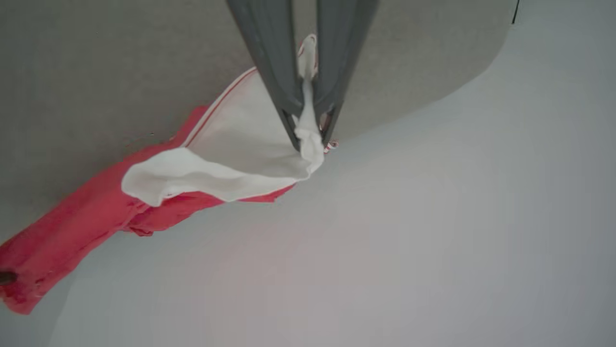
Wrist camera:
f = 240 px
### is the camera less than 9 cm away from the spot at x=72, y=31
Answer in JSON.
{"estimate": false}

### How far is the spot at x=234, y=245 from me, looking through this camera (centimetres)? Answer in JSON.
{"estimate_cm": 44.0}

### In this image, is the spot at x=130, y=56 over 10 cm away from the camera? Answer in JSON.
{"estimate": true}

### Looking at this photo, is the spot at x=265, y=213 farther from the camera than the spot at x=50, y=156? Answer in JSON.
{"estimate": true}

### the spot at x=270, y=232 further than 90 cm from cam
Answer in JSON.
{"estimate": false}

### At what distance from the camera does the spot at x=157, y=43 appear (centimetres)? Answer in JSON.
{"estimate_cm": 21.8}

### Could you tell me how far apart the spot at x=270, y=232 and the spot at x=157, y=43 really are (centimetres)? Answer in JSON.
{"estimate_cm": 32.4}

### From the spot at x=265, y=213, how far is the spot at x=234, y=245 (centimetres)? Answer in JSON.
{"estimate_cm": 8.2}

